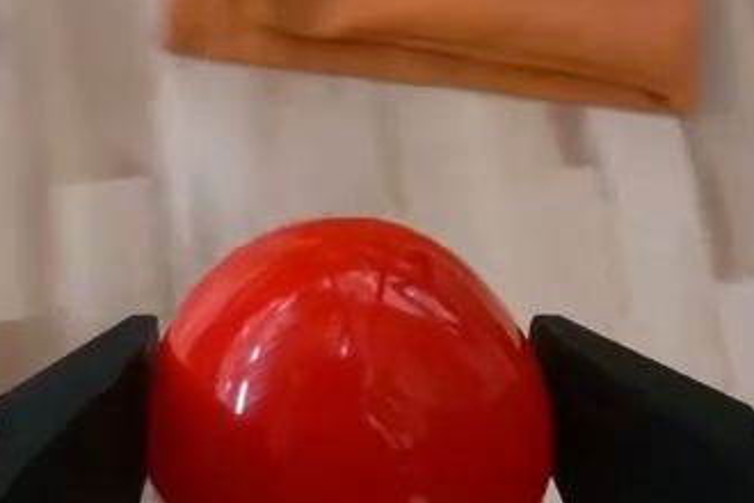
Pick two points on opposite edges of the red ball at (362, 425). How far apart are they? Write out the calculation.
Physical size ~ 4.9 cm
Endpoints: (149, 425), (549, 425)
Size in the image = 549 - 149 = 400 px
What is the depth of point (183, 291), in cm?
28.9
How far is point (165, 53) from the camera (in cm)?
30.1
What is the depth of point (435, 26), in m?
0.30
